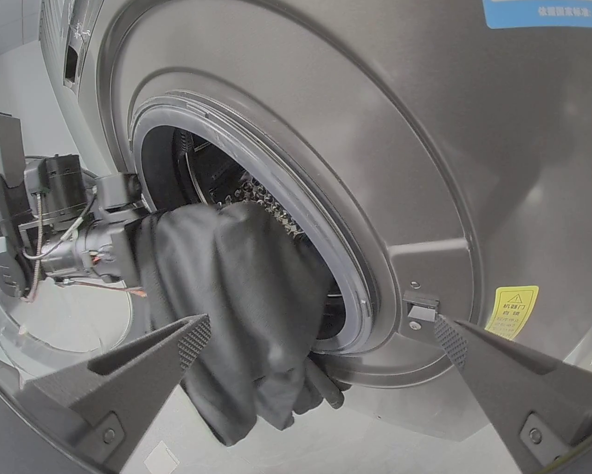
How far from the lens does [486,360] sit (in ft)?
0.209

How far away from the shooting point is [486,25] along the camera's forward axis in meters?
0.035

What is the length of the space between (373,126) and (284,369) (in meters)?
0.218

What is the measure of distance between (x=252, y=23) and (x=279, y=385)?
29.0 cm

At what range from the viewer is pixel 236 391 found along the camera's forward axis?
201 millimetres

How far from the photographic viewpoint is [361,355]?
23.6 centimetres

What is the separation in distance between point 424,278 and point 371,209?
4.9 cm

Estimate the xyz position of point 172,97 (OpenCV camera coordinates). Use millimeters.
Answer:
(-86, -90, 137)

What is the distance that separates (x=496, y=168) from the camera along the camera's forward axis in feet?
0.195

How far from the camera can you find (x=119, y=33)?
0.396 ft

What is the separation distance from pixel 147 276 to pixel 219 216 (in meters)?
0.074

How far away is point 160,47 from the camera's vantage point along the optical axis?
0.113 m

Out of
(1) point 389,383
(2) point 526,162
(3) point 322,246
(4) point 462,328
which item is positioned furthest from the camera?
(1) point 389,383

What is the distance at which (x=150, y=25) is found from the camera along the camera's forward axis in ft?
0.336

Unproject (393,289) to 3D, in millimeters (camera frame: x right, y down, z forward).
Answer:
(59, 33, 141)

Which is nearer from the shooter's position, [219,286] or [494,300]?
[494,300]

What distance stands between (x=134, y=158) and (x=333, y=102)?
0.864 feet

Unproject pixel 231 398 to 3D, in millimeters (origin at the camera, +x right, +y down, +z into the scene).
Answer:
(-60, 149, 202)

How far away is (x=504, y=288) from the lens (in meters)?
0.085

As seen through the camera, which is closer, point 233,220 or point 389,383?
point 233,220

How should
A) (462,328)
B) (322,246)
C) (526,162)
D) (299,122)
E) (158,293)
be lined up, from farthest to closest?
(158,293), (322,246), (299,122), (462,328), (526,162)

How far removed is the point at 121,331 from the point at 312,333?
406mm

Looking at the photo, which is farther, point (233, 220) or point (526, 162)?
point (233, 220)
